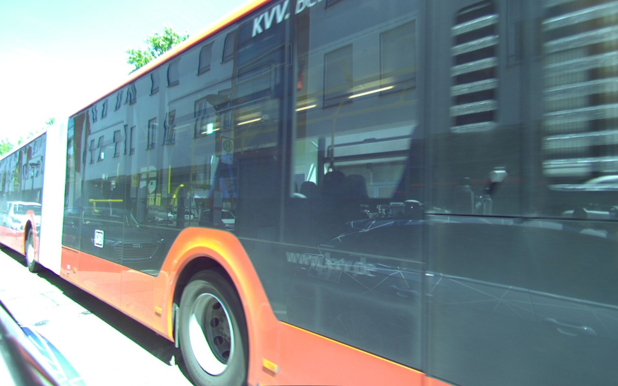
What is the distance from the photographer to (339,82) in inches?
65.9

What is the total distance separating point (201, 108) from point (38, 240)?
5659 millimetres

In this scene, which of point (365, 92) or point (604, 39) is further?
point (365, 92)

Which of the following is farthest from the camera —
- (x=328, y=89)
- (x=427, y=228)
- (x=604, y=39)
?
(x=427, y=228)

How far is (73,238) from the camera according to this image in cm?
452

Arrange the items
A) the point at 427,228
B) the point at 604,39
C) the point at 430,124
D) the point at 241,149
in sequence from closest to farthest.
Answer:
the point at 604,39 < the point at 430,124 < the point at 241,149 < the point at 427,228

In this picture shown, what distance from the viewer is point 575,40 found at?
110 centimetres

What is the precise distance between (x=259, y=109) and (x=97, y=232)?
3.07 meters

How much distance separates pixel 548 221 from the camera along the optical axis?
2434mm

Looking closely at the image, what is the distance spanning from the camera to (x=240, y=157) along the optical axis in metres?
2.22

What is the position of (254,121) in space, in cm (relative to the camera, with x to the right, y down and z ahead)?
(-33, -46, 217)

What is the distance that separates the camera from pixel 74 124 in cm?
494

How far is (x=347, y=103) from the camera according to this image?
1.59 metres

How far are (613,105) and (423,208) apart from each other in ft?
9.05

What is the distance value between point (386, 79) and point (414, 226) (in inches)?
97.1

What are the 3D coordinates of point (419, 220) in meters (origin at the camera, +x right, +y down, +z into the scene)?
(1.38, 0.33, 3.86)

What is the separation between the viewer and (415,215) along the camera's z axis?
3821mm

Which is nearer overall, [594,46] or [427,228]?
[594,46]

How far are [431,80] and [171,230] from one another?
20.6 feet

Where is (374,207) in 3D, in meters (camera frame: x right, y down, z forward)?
(0.71, 0.15, 3.24)

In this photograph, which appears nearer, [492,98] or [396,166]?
[396,166]

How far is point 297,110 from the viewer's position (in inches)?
74.8

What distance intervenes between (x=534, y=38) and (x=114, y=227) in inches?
153
